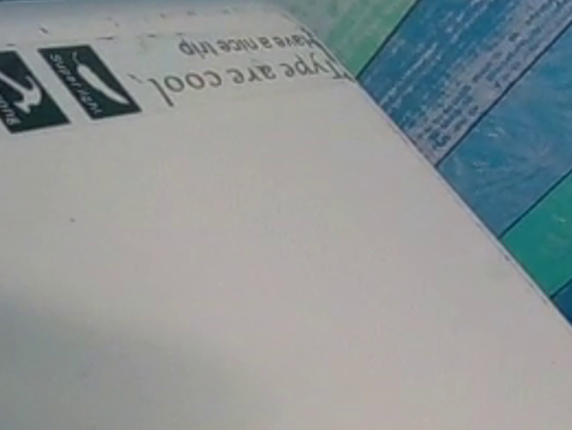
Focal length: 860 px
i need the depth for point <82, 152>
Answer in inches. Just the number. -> 8.7
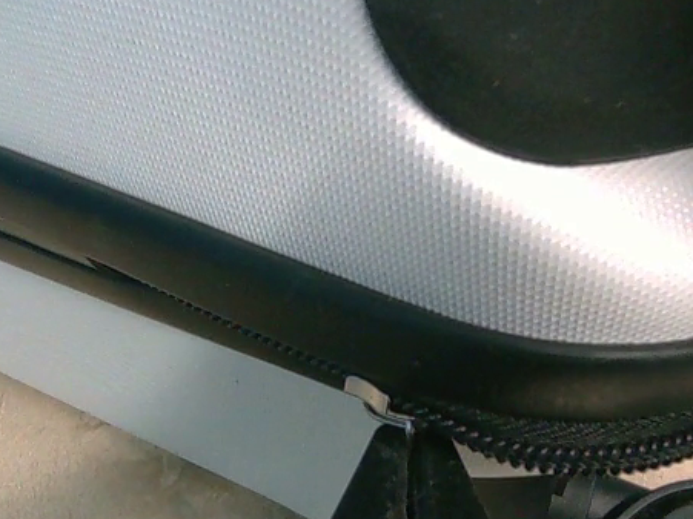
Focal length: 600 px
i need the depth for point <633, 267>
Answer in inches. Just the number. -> 2.6
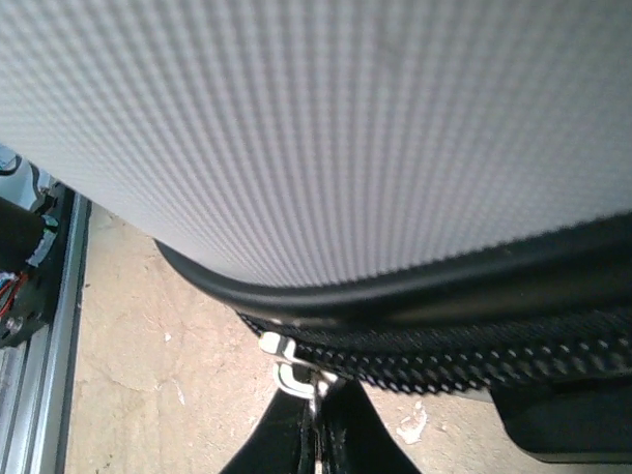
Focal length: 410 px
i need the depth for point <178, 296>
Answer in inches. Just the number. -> 10.3
